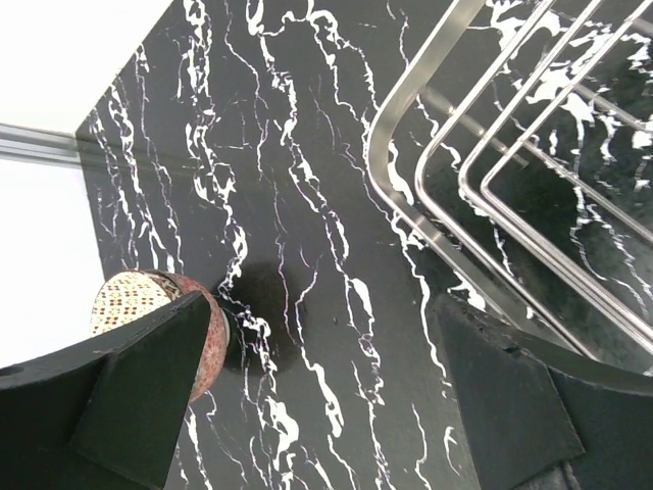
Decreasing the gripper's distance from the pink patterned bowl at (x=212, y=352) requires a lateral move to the left.
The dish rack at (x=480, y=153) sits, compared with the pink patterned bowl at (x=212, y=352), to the right in the photo.
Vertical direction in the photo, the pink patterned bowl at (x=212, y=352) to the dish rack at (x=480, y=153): up.
